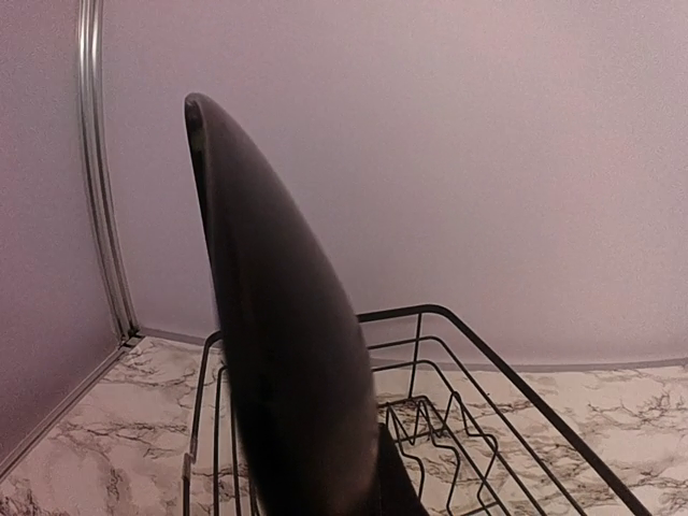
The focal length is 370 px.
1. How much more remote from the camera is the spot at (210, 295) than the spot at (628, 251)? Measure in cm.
13.6 cm.
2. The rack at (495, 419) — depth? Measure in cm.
36.7 cm.
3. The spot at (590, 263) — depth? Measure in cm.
41.4 cm.
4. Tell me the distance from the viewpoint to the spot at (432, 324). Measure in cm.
48.1 cm.
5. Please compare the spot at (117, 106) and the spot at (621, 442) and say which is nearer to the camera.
The spot at (621, 442).
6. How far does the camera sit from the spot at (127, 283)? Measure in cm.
55.7 cm.
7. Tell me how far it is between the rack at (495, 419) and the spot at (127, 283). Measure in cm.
58.2 cm.
